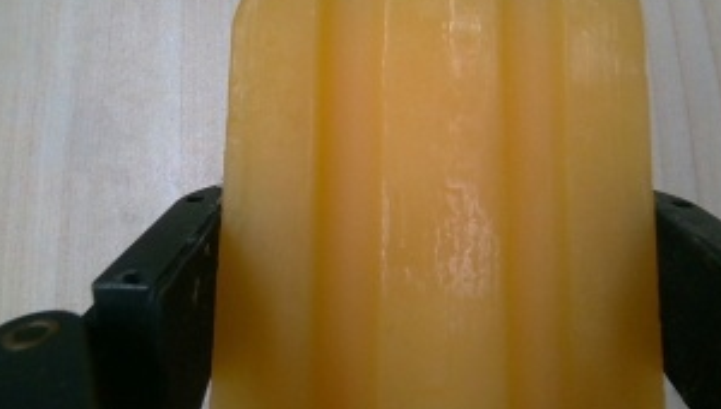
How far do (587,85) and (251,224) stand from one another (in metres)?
0.054

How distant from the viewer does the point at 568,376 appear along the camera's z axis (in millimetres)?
73

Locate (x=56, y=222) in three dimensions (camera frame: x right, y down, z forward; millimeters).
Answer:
(-101, 6, 176)

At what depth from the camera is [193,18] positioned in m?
0.181

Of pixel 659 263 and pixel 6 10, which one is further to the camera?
pixel 6 10

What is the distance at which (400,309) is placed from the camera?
0.073 metres

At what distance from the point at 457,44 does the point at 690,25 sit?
0.473ft

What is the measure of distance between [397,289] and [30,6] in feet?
0.605

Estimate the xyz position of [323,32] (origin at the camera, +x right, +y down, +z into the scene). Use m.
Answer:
(-0.006, -0.027, 0.079)

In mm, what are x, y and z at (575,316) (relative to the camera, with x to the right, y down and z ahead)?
(30, 16, 74)

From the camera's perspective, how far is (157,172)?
0.176m

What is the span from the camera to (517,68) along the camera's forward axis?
0.254ft

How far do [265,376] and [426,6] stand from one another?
2.32 inches

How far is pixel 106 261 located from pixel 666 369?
0.161 metres

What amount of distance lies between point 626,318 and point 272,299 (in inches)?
1.99

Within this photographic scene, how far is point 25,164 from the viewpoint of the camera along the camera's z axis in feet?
0.586

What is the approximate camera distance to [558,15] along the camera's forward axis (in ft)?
0.255

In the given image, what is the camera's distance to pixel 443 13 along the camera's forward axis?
0.077 metres

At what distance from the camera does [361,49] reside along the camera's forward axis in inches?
3.07

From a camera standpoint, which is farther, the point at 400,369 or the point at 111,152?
the point at 111,152

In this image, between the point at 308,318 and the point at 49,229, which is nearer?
the point at 308,318
